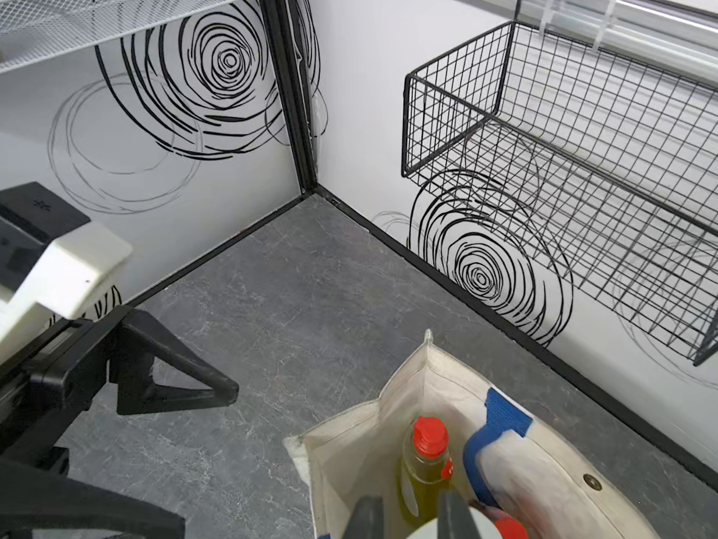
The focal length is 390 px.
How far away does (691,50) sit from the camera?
0.877 ft

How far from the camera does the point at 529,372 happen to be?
0.55 meters

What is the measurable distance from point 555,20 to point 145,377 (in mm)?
410

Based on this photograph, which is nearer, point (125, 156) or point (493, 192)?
point (493, 192)

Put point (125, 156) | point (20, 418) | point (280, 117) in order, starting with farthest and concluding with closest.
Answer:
point (280, 117)
point (125, 156)
point (20, 418)

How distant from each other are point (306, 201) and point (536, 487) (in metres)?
0.64

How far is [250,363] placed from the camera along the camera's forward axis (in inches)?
23.61

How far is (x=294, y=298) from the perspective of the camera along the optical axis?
0.67 metres

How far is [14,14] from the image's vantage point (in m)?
0.46

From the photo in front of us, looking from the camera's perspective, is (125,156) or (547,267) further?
(125,156)

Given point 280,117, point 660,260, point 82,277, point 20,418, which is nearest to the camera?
point 82,277

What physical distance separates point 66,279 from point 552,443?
30.5 centimetres

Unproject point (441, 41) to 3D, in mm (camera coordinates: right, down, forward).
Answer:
(105, -260, 484)

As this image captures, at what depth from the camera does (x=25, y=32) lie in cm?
46.3

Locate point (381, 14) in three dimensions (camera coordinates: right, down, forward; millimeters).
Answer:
(34, -317, 542)

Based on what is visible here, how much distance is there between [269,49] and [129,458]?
2.000 ft

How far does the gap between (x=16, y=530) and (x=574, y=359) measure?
61.4 cm

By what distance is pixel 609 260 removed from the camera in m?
0.45

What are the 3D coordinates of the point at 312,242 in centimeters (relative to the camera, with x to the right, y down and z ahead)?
(-8.1, -4.5, 74.7)

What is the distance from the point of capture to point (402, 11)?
510mm

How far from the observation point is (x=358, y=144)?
72.9 centimetres

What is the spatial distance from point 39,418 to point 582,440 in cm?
55.1

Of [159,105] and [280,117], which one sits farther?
[280,117]
